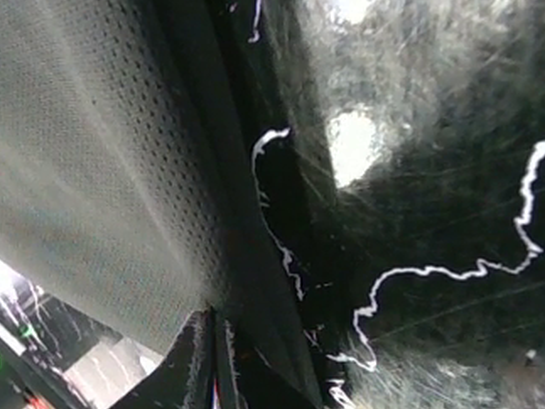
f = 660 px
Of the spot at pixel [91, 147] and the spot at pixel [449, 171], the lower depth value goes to the spot at pixel [449, 171].
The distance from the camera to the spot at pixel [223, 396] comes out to 9.6 cm.
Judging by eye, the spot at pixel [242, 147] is 10.2 cm from the camera.
